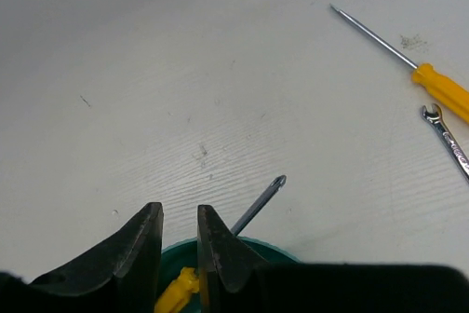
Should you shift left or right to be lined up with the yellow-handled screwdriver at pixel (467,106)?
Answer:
right
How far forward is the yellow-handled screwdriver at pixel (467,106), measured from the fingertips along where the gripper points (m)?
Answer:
0.12 m
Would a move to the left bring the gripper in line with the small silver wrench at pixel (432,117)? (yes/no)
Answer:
no
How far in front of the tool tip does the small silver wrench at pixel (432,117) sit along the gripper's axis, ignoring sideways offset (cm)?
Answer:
13 cm
